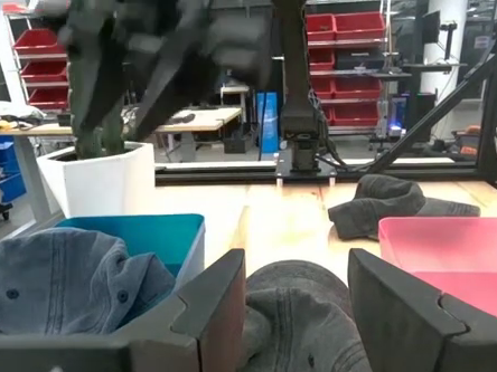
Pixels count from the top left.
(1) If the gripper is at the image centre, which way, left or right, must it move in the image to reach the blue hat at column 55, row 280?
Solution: left
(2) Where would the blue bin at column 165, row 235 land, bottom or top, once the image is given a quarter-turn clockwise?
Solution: top
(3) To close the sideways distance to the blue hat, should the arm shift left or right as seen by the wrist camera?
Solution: left
